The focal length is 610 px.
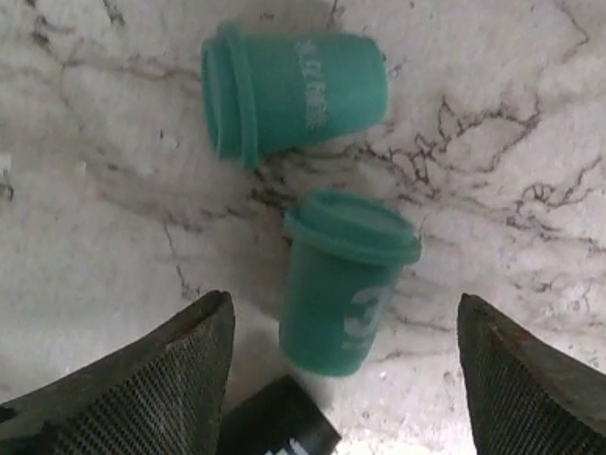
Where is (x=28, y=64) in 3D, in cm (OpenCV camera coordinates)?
(-7.4, -4.4, 17.0)

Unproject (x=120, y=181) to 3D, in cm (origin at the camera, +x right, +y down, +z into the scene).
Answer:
(-5.0, -1.3, 17.4)

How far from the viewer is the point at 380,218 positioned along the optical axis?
0.16 meters

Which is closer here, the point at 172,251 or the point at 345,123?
the point at 345,123

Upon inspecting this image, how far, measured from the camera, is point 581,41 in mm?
175

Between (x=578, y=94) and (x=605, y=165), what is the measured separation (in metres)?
0.02

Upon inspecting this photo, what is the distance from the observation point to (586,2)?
174 millimetres

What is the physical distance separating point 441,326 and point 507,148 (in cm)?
5.7

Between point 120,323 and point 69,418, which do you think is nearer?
point 69,418

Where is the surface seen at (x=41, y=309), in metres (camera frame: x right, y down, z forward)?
(-0.073, 0.023, 0.176)

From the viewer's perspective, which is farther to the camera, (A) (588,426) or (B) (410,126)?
(B) (410,126)

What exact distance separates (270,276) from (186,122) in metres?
0.05

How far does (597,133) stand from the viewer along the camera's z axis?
6.99 inches

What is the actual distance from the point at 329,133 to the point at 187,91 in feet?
0.15

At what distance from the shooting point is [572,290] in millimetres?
182

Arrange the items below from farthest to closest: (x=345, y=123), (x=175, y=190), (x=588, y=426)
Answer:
(x=175, y=190) > (x=345, y=123) > (x=588, y=426)

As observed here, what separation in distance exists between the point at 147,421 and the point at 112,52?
0.11 metres

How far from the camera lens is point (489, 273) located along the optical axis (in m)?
0.18

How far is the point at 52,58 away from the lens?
17.0 cm

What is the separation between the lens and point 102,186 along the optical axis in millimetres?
174

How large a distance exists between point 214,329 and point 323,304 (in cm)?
3.1

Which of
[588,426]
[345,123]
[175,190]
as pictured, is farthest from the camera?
[175,190]

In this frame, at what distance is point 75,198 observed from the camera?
17.4 centimetres
